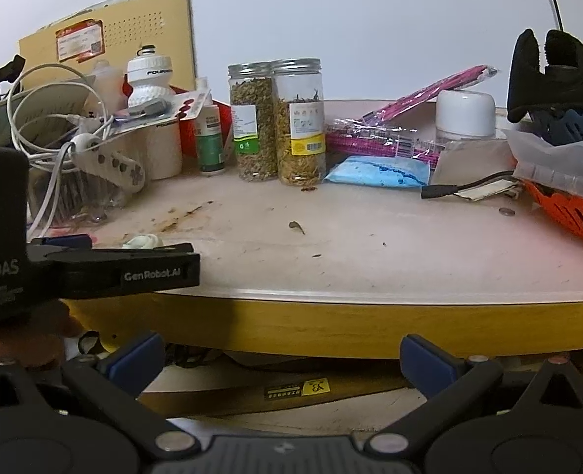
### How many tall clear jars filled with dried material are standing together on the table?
There are two tall clear jars.

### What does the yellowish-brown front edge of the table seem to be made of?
It seems to be made of wood.

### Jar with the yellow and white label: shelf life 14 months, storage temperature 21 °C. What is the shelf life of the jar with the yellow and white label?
Its shelf life is 14 months.

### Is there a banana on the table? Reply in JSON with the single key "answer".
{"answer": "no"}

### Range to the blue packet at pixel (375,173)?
396 millimeters.

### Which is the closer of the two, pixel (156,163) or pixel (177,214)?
Pixel (177,214).

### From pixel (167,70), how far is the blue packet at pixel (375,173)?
309 millimeters.

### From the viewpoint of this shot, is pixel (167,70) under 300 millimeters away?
No.

